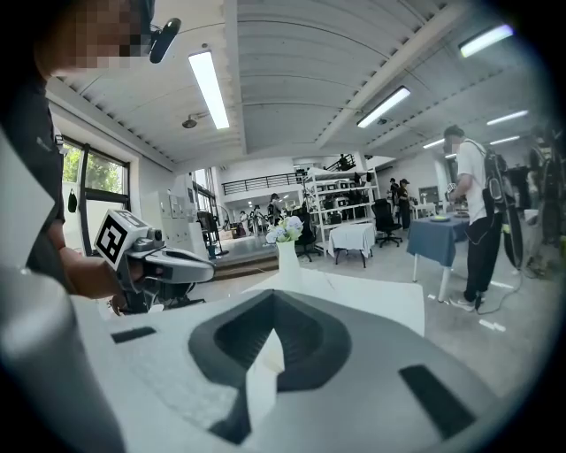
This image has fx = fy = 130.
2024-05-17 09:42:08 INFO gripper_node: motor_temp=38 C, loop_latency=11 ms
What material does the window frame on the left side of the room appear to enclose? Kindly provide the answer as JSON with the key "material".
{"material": "glass"}
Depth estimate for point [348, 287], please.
Approx. 1.6 ft
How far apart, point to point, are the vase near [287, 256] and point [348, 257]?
Approx. 8.2 ft
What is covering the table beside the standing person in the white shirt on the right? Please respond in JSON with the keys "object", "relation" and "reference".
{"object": "blue cloth", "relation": "on", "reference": "table beside the person in the white shirt"}
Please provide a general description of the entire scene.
The photo shows a spacious indoor workspace with a pale ceiling and long bright lights, seen through a wide-angle lens. A person on the left is close to a handheld device bearing a black-and-white marker, while other people stand farther back among tables, shelving and office chairs. Flowers stand near the centre, just beyond the gripper in the foreground.
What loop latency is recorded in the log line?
11 ms
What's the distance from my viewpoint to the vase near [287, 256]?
Approx. 1.8 ft
